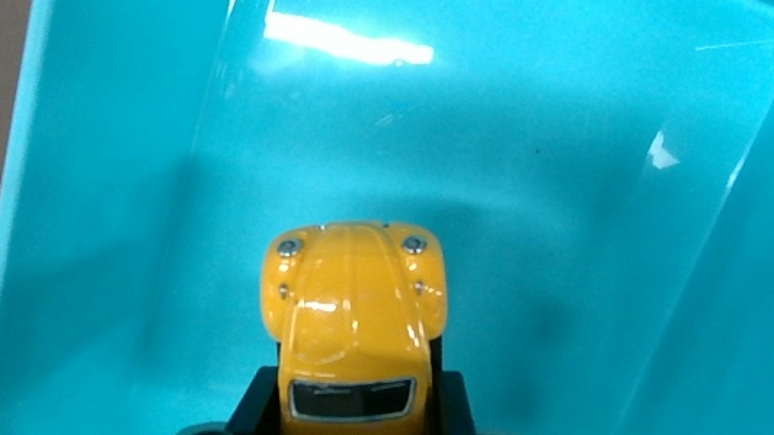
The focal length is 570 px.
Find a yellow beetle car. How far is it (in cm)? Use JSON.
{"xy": [352, 293], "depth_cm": 13.4}
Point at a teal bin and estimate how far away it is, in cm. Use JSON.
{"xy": [575, 64], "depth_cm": 22.6}
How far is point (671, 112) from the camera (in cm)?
22.9
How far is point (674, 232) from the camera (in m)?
0.24
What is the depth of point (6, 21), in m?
0.23
